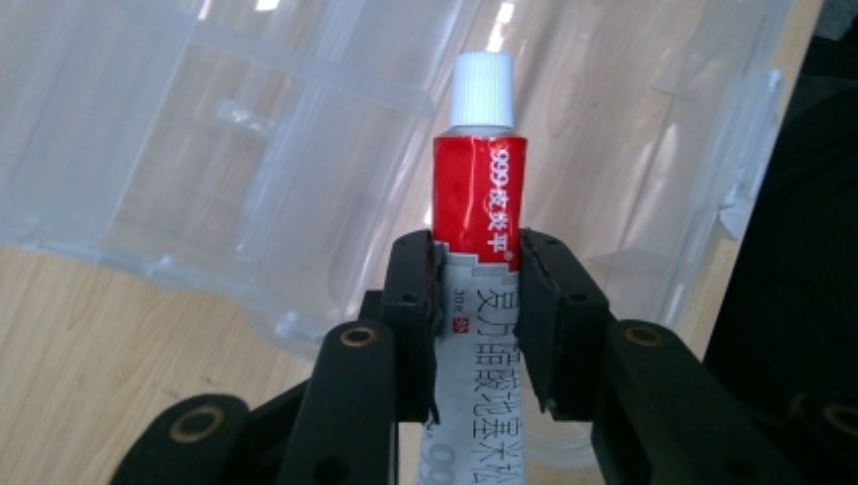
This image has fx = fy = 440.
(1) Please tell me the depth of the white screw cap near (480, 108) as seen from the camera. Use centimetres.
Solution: 9.4 centimetres
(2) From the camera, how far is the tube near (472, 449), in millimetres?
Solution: 96 millimetres
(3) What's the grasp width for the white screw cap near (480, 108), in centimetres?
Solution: 1.3 centimetres
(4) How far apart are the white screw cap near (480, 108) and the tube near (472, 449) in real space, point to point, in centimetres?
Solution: 7.4 centimetres
